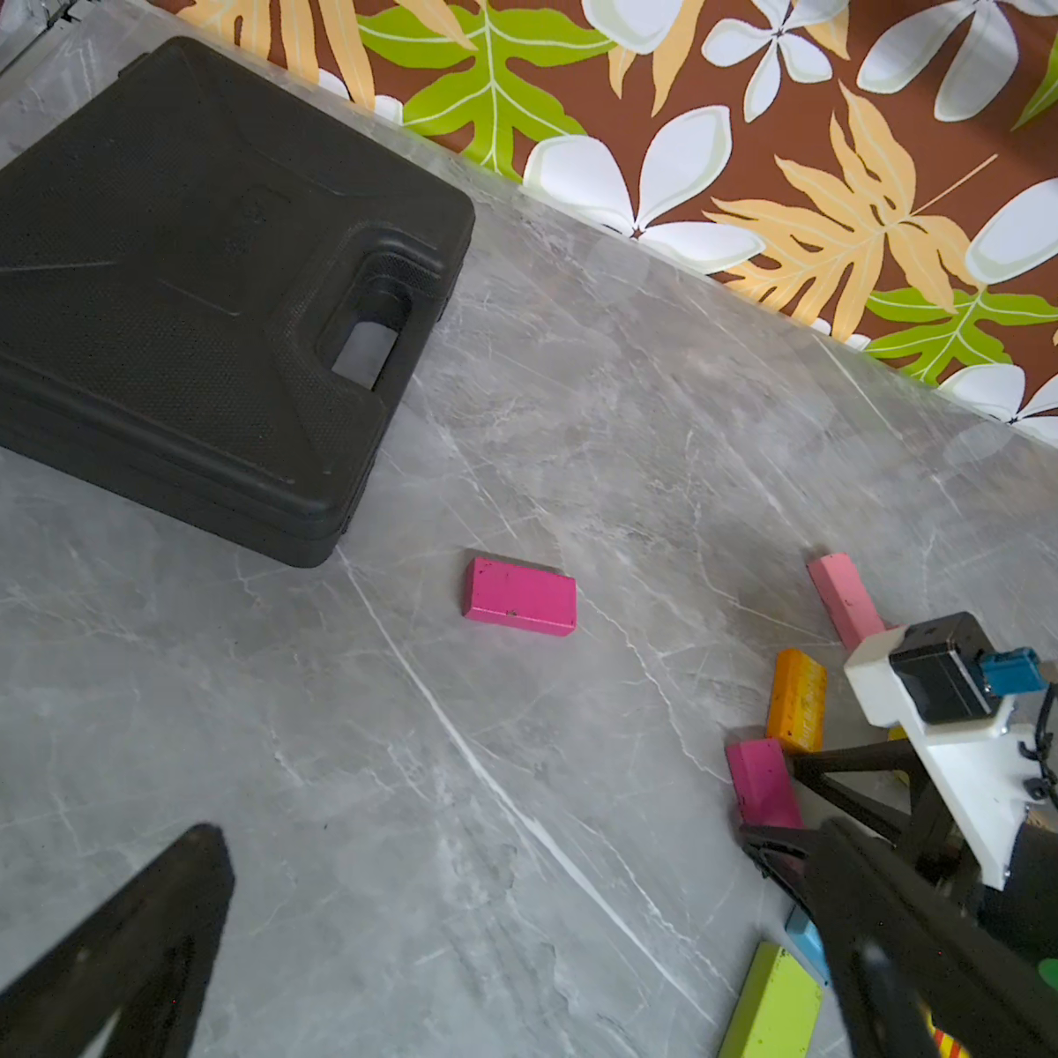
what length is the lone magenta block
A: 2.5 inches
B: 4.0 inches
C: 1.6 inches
A
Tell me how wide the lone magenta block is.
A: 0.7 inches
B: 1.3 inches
B
